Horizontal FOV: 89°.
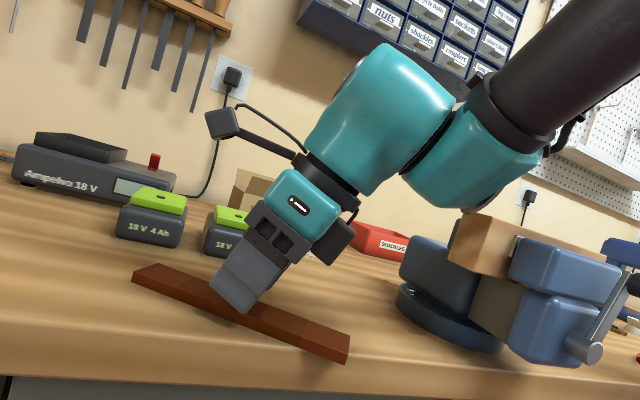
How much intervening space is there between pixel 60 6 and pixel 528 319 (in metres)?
0.941

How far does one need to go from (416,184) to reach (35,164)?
0.518m

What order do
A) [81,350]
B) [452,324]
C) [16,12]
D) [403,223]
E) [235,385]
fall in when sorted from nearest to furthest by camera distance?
1. [81,350]
2. [235,385]
3. [452,324]
4. [16,12]
5. [403,223]

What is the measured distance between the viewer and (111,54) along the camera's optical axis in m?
0.694

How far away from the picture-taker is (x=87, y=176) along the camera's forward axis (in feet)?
1.582

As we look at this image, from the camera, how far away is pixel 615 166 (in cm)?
110.6

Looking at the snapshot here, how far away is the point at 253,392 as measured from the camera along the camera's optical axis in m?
0.291

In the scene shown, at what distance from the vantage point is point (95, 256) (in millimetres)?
319

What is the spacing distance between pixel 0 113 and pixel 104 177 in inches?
14.89

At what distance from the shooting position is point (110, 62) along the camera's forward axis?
695 mm

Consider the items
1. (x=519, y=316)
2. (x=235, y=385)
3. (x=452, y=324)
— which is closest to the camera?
(x=235, y=385)

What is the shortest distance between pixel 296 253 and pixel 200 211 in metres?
0.483

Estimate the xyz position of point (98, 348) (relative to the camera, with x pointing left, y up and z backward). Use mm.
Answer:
(149, -100, -220)

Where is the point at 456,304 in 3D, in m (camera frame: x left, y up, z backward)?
(-0.168, -0.129, -0.403)

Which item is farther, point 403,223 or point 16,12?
point 403,223

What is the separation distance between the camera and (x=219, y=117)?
0.265 meters

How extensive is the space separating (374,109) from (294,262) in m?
0.126

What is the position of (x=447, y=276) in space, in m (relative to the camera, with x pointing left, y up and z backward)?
(-0.166, -0.100, -0.426)

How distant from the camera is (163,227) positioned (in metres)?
0.390

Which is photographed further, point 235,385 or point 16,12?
point 16,12

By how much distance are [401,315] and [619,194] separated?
1391 mm

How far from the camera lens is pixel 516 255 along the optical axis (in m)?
0.332

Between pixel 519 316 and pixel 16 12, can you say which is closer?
pixel 519 316
